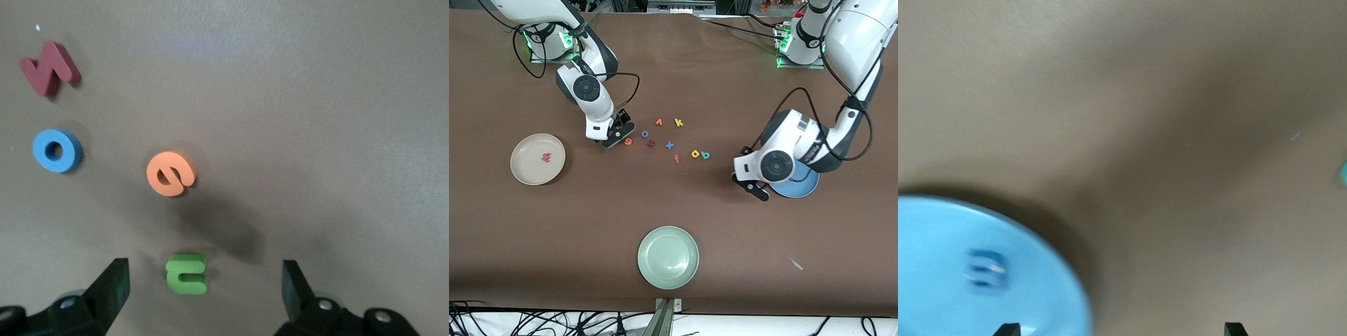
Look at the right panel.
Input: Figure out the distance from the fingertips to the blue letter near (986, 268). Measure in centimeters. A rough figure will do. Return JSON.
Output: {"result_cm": 13}
